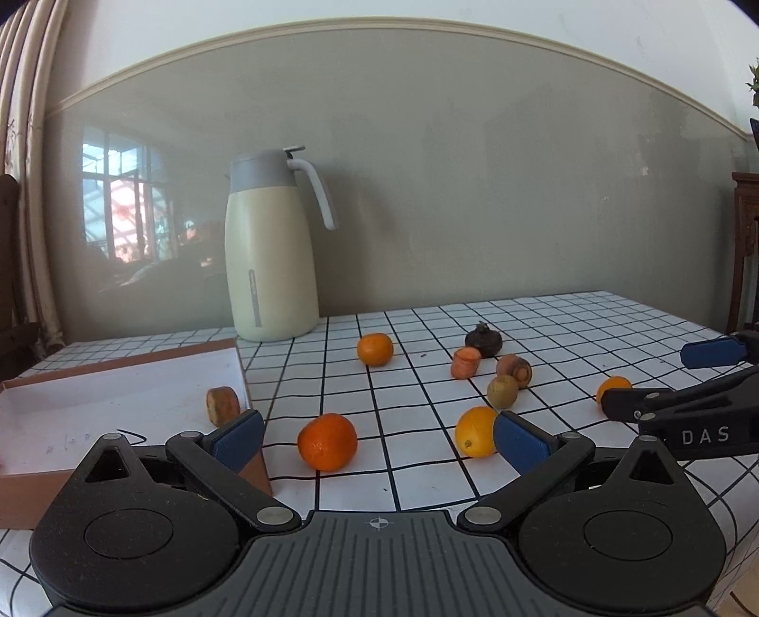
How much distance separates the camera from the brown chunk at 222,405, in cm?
27.0 cm
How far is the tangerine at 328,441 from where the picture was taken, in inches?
8.3 in
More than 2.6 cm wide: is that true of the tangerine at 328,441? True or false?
True
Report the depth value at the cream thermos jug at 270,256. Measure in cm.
46.0 cm
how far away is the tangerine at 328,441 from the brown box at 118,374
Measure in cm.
27.3 cm
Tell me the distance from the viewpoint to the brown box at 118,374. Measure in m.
0.311 m
